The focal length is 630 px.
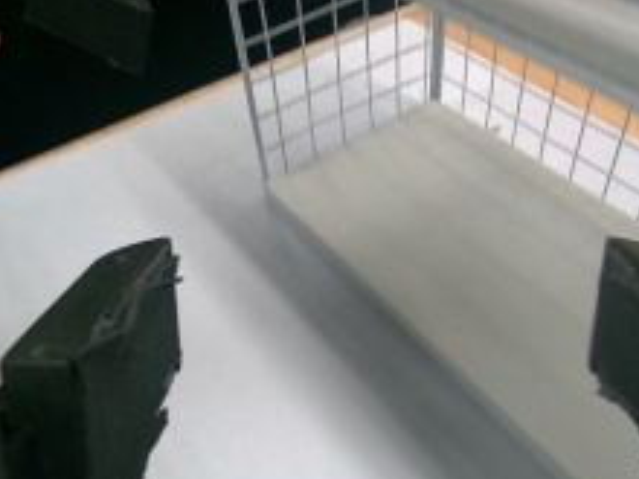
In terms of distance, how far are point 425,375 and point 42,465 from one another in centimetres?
28.0

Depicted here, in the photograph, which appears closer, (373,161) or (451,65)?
(373,161)

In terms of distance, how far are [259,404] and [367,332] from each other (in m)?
0.07

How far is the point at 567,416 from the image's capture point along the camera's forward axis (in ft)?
0.95

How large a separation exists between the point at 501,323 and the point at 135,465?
280mm

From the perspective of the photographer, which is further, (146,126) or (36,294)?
(146,126)

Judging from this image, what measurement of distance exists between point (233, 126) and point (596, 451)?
0.35 metres

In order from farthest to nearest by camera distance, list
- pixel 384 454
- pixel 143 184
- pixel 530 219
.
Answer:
pixel 143 184 > pixel 530 219 > pixel 384 454

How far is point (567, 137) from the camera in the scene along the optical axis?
1.483 feet

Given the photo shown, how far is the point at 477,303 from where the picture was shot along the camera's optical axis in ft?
1.12

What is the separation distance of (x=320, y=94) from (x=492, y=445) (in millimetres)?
323

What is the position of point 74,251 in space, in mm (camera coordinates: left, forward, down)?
(164, 426, 8)

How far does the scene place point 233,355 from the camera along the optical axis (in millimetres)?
352

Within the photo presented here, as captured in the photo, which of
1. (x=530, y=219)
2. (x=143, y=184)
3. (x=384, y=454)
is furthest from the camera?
(x=143, y=184)

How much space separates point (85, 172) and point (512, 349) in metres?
0.34

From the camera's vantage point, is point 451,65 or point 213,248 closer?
point 213,248

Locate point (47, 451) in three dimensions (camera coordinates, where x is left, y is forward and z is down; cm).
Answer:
(2.8, 6.6, 2.2)

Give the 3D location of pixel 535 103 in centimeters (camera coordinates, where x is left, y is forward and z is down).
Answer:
(-16.8, 48.7, -10.6)

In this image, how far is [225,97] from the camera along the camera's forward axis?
1.770 feet

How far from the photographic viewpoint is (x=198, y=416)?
327 millimetres

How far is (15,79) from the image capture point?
0.99 meters

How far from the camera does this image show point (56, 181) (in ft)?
1.58

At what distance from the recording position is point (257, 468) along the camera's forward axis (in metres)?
0.30
